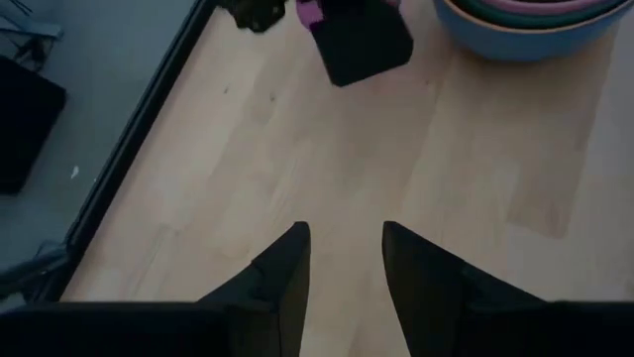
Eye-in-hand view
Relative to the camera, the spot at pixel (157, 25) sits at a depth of 168.6 centimetres.
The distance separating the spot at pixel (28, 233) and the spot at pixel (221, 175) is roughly 169.7 centimetres.
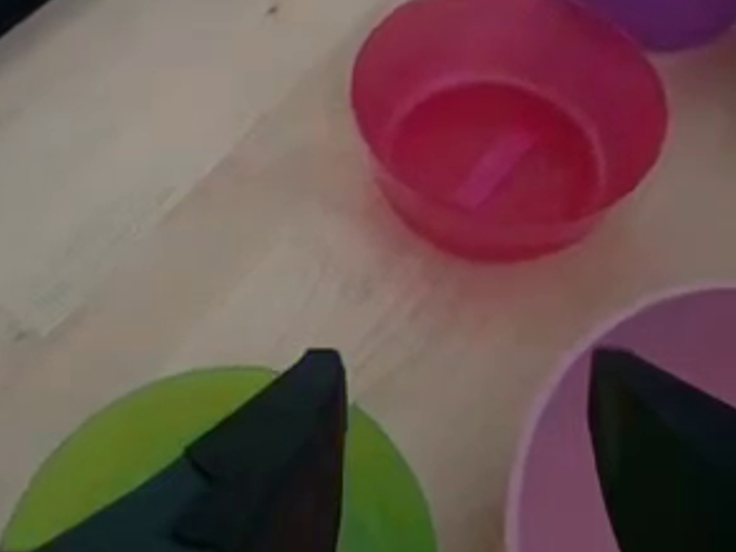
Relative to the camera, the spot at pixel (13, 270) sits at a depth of 31.8 centimetres.
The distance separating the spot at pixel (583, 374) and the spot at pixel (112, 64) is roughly 25.8 centimetres.
